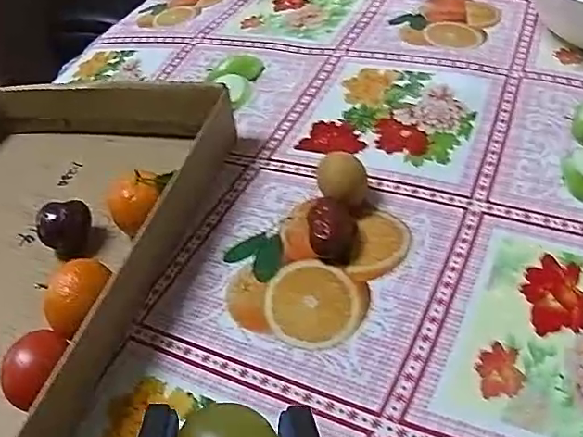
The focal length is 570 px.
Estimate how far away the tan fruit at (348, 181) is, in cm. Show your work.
Actual size ≈ 2.8 cm
Endpoints: (318, 163), (369, 194)
Apparent size = √((369 - 318)² + (194 - 163)²) = 60 px
Distance from the camera = focal length × actual size / apparent size = 570 × 2.8 / 60 = 26.6 cm
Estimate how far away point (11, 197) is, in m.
0.35
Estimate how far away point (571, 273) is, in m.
0.21
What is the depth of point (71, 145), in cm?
37.1
